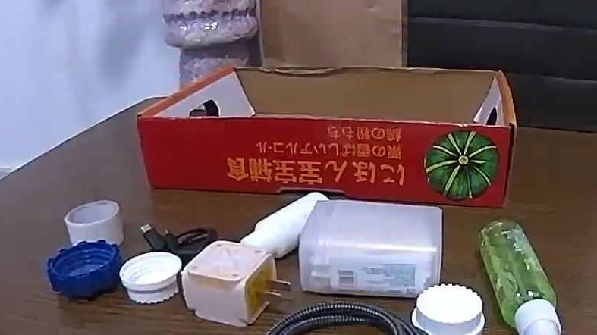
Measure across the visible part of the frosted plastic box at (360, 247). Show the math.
Physical size ≈ 8.2 cm
Edges: (300, 244), (441, 252)
Size in the image = sqrt((441 - 300)^2 + (252 - 244)^2) = 141 px
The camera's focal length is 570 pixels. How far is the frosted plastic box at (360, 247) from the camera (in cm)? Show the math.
Distance = focal length * physical size / size in the image = 570 * 8.2 / 141 = 33.1 cm
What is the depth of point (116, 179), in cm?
53.7
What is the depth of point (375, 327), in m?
0.31
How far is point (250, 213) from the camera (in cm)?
45.2
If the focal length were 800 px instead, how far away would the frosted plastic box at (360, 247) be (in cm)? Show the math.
Distance = focal length * physical size / size in the image = 800 * 8.2 / 141 = 46.5 cm
